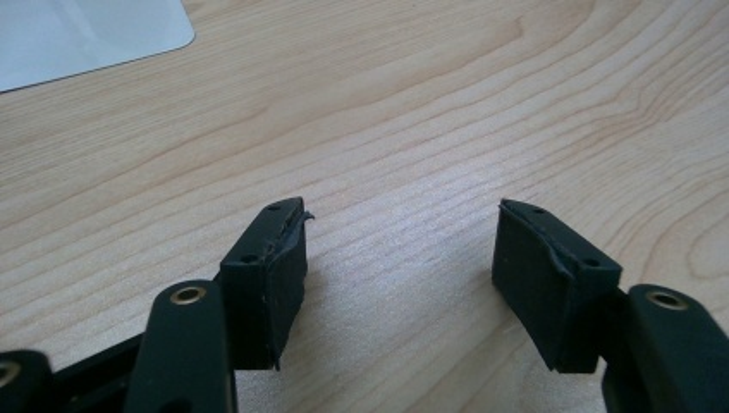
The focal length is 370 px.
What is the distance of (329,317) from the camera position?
100 millimetres

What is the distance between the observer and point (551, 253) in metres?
0.07

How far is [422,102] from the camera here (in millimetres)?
150

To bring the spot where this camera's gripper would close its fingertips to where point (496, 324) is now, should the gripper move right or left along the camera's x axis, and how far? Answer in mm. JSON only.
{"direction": "right", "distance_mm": 25}

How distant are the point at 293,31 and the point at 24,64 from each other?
117 millimetres

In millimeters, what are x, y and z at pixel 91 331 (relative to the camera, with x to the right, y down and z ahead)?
(-72, 33, 98)

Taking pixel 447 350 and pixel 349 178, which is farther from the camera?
pixel 349 178

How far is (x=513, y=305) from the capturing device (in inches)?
3.68

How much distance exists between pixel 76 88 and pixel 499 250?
0.576ft

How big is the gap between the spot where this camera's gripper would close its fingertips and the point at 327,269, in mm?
24

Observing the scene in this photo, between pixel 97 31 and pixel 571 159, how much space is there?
217mm

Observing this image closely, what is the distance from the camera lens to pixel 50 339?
3.82 inches

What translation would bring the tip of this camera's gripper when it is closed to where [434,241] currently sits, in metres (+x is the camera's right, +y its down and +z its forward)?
(0.011, 0.003, 0.000)

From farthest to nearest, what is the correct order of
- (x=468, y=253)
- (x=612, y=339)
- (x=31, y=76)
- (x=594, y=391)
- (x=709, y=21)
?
1. (x=709, y=21)
2. (x=31, y=76)
3. (x=468, y=253)
4. (x=594, y=391)
5. (x=612, y=339)

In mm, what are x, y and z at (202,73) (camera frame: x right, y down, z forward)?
(-70, -58, 160)

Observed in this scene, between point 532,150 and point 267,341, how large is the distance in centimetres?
11.2

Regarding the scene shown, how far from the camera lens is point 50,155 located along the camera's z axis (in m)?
0.13

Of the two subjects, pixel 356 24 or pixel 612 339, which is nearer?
pixel 612 339

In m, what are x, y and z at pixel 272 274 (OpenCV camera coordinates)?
(-0.017, 0.012, 0.069)

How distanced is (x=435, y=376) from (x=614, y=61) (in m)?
0.16

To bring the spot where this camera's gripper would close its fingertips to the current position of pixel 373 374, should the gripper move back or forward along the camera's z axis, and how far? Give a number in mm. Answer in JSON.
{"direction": "back", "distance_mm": 21}

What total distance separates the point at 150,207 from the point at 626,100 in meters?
0.18

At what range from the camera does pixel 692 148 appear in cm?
13.5

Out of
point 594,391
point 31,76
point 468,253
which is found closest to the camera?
point 594,391

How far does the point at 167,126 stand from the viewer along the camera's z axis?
5.58 inches

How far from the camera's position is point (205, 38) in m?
0.17

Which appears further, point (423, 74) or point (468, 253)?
point (423, 74)
